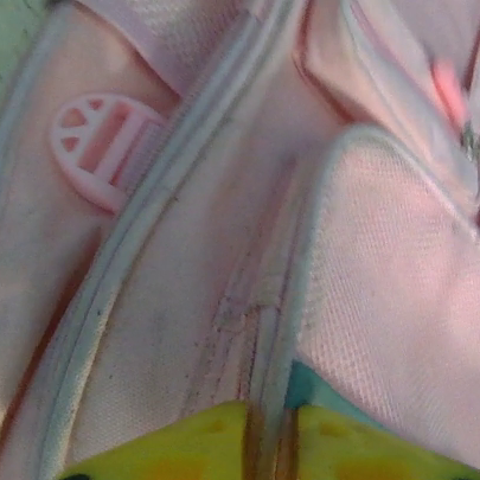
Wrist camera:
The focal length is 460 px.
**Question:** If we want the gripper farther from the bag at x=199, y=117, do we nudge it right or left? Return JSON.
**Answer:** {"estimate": "right"}

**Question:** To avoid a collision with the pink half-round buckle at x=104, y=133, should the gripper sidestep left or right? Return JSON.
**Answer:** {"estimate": "right"}

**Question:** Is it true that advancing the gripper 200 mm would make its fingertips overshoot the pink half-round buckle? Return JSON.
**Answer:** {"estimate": true}

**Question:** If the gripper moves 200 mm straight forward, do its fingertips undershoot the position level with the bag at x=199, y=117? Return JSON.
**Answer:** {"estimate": false}

